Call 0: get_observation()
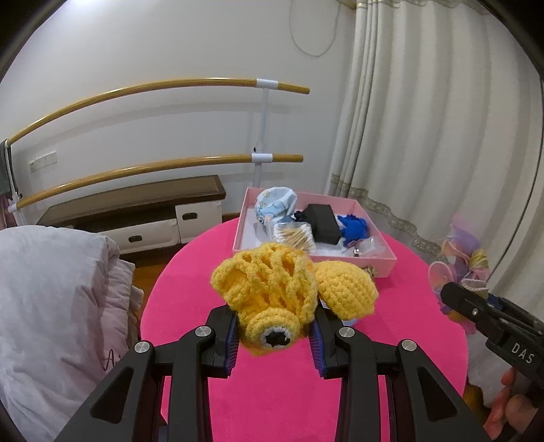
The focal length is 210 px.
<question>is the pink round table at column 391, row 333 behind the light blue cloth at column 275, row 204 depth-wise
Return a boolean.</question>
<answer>false</answer>
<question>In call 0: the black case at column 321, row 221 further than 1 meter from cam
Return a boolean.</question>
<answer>false</answer>
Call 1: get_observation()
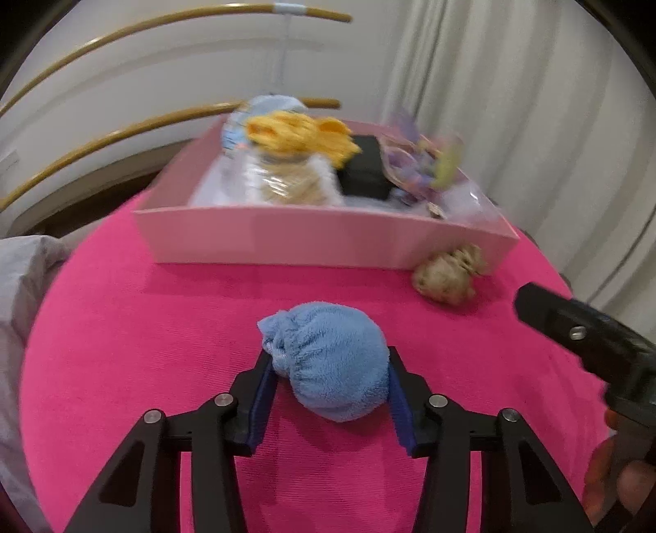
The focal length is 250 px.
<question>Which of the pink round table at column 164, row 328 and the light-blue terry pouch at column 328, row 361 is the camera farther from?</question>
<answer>the pink round table</answer>
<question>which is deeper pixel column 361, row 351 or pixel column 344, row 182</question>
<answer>The more distant is pixel column 344, row 182.</answer>
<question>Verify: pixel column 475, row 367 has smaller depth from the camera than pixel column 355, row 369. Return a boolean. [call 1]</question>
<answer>false</answer>
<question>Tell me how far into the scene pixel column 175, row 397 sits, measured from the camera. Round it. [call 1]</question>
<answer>0.11 meters, roughly.</answer>
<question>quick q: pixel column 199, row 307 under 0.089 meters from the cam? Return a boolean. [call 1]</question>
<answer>false</answer>
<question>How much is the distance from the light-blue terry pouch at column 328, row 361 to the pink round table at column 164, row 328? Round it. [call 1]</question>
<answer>Looks like 0.11 meters.</answer>
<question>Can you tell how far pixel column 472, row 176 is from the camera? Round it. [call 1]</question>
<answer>About 0.96 meters.</answer>
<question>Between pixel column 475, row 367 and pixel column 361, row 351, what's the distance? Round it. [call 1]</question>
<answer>It comes to 0.11 meters.</answer>
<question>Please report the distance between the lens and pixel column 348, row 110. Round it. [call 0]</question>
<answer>1.32 meters from the camera.</answer>
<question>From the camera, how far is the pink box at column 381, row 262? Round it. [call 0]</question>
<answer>About 0.35 meters.</answer>
